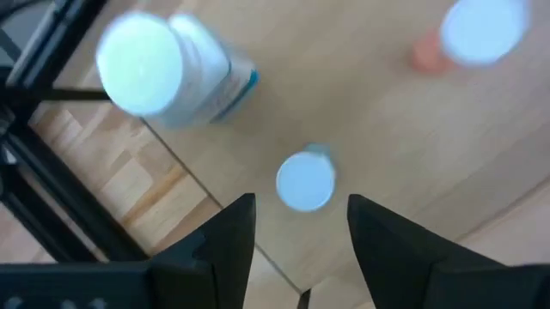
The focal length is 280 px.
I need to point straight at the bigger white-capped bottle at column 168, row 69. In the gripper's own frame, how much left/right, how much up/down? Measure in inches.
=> You'd move 2 in to the left and 2 in up.
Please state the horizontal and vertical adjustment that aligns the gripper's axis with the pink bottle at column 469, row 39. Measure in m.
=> The alignment correction needed for the pink bottle at column 469, row 39 in the gripper's frame is 0.06 m to the right and 0.06 m up.
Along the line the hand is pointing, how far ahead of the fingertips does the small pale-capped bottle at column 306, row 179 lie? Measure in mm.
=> Close to 22 mm.
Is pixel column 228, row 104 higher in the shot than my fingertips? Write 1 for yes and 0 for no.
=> 1.
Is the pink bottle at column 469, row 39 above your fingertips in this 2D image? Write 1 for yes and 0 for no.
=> 1.
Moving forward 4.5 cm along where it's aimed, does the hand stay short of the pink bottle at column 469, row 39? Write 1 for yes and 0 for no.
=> 0
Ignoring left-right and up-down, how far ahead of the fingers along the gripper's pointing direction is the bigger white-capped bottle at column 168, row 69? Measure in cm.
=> Estimated 2 cm.
